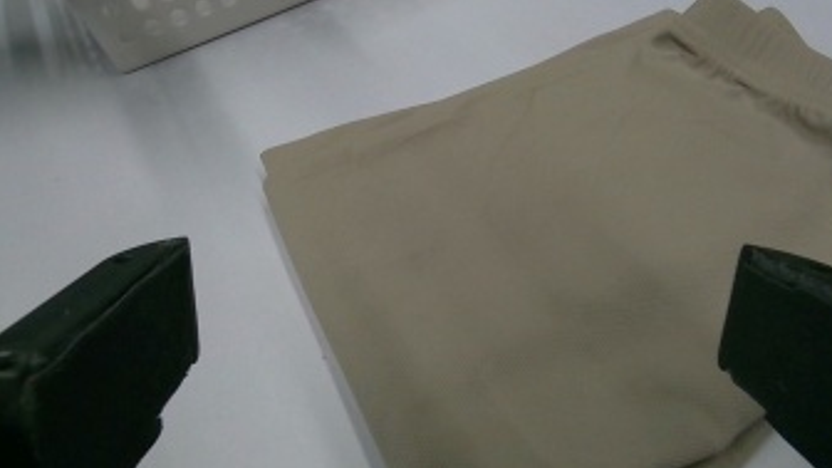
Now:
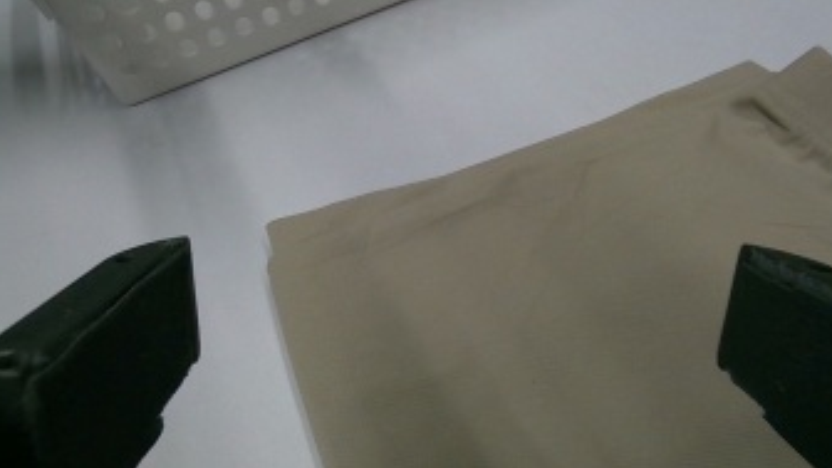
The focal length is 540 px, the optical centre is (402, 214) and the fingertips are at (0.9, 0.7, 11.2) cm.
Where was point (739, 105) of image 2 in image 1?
[658, 39]
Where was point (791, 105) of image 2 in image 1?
[698, 34]
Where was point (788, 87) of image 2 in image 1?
[695, 20]
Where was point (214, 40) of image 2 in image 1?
[201, 10]
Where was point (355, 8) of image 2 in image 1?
out of view
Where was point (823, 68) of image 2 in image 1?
[721, 1]
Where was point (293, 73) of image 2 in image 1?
[274, 39]
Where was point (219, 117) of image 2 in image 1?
[209, 78]
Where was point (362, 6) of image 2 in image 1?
out of view
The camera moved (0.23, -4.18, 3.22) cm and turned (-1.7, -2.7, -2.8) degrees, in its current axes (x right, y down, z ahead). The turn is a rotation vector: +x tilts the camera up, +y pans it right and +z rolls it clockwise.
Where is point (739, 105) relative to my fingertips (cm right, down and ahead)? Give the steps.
Same point in image 1: (658, 39)
Lens distortion: small
Without the rotation = (658, 39) rotated by (1.7, 2.7, 2.8) degrees = (702, 30)
Shift in y = 30 − 105 = -75 px
Pixels from centre = 30 − 214 = -184 px
Depth = (focal length × move down − pixels from centre × move ahead) / shift = (540 × (-4.18) − (-184) × 3.22) / (-75) = (-2257.2 − (-592.48)) / (-75) = -1664.72 / (-75) = 22.2 cm
Right of the camera = (x − centre x) × depth / focal length = (739 − 402) × 22.2 / 540 = 13.9 cm
Down from the camera = (y − centre y) × depth / focal length = (105 − 214) × 22.2 / 540 = -4.5 cm
Offset = (right, down, depth) − fingertips = (13.9, -4.5, 22.2) − (0.9, 0.7, 11.2) = (13.0, -5.2, 11.0) cm
If I closed now, would that point be between the fingertips? no
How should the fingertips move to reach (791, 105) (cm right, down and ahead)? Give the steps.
Same point in image 1: (698, 34)
Lens distortion: small
Without the rotation = (698, 34) rotated by (1.7, 2.7, 2.8) degrees = (745, 27)
Shift in y = 27 − 105 = -78 px
Pixels from centre = 27 − 214 = -187 px
Depth = (focal length × move down − pixels from centre × move ahead) / shift = (540 × (-4.18) − (-187) × 3.22) / (-78) = (-2257.2 − (-602.14)) / (-78) = -1655.06 / (-78) = 21.2 cm
Right of the camera ≈ 15.4 cm
Down from the camera ≈ -4.4 cm
Offset = (right, down, depth) − fingertips = (15.4, -4.4, 21.2) − (0.9, 0.7, 11.2) = (14.5, -5.1, 10.0) cm
If I closed now, would that point be between the fingertips? no
